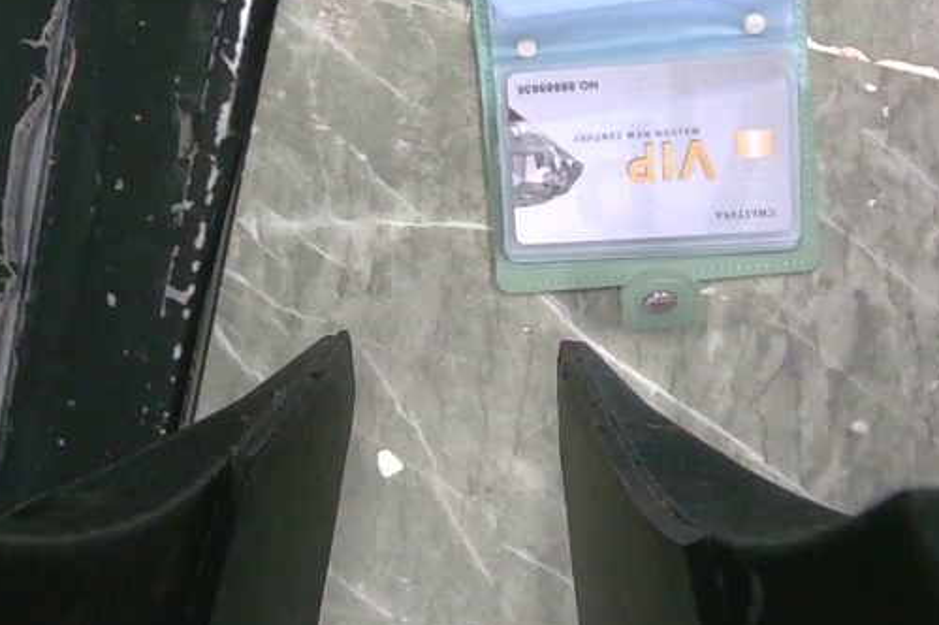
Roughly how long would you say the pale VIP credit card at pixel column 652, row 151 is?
89 mm.
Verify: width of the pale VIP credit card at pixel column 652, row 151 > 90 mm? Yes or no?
No
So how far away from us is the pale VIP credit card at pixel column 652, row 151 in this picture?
256 mm, roughly.
